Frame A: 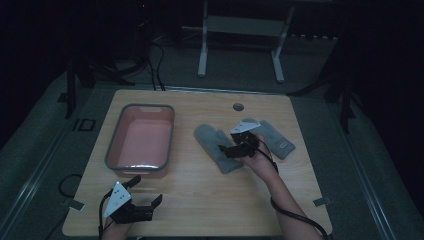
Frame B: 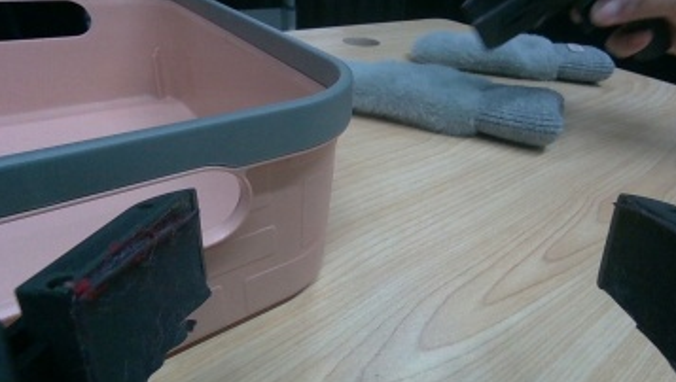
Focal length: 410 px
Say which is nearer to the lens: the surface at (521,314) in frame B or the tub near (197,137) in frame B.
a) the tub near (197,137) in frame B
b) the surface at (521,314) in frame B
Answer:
a) the tub near (197,137) in frame B
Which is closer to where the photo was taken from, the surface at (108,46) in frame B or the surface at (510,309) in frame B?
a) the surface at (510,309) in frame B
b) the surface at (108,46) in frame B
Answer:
a) the surface at (510,309) in frame B
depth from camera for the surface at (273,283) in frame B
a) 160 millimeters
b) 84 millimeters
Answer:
a) 160 millimeters
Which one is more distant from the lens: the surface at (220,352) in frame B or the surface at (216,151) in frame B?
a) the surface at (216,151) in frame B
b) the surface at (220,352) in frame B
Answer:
b) the surface at (220,352) in frame B
